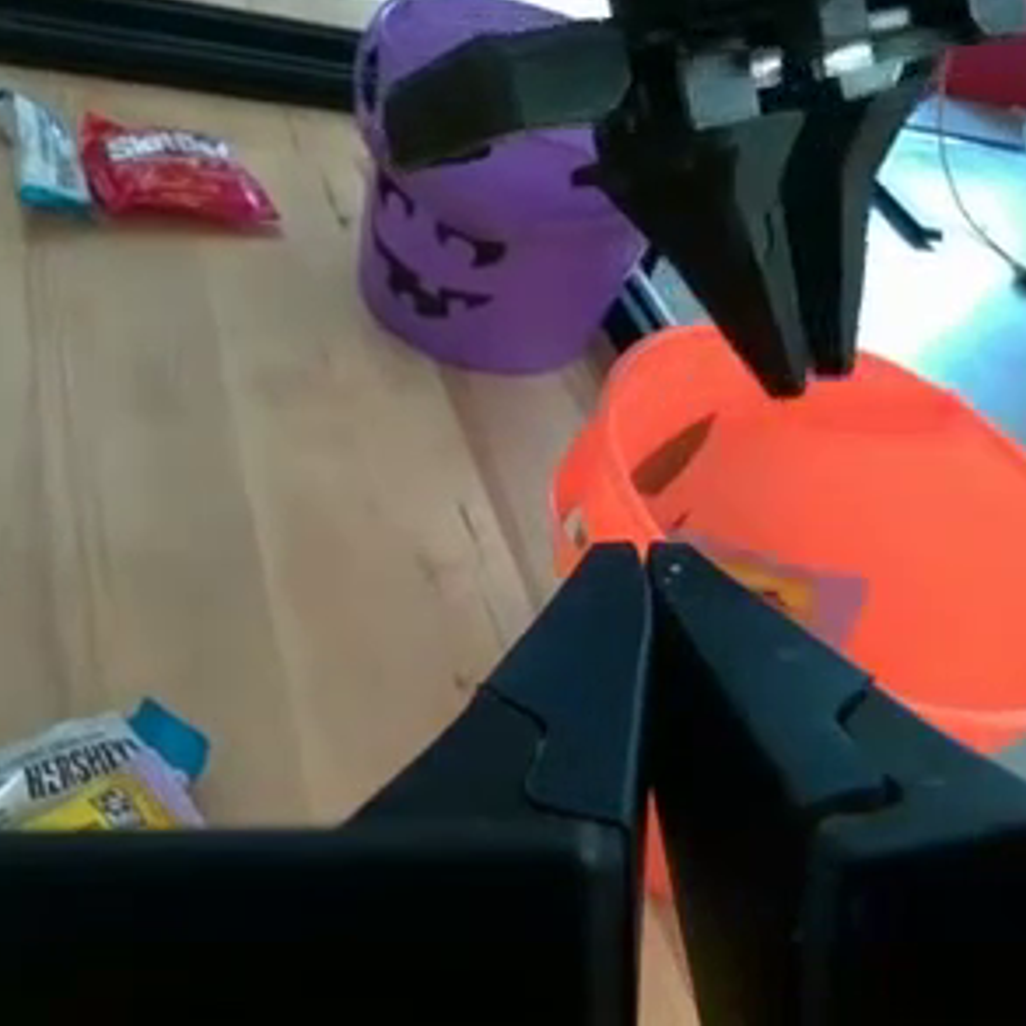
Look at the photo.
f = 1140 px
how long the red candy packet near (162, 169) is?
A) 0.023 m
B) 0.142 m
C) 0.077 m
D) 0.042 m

C)

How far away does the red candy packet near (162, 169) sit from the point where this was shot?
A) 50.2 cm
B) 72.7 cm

A)

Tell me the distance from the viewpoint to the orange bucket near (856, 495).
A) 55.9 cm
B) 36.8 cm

B)

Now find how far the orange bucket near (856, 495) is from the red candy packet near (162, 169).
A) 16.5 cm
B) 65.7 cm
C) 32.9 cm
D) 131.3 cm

C)

